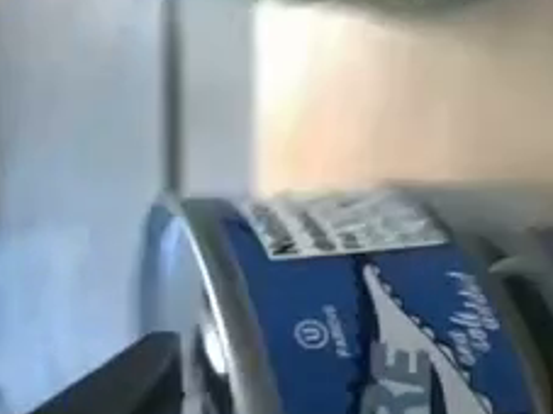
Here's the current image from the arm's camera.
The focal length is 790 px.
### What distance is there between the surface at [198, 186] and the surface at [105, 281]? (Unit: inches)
About 19.0in, straight-line.

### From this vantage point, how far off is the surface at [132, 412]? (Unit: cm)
7.8cm from the camera.

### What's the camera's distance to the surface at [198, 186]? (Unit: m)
Around 1.774m.

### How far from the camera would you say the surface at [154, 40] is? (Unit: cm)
Its depth is about 185.7cm.

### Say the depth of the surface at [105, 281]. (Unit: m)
Somewhere near 2.086m.

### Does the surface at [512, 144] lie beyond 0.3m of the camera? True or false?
False

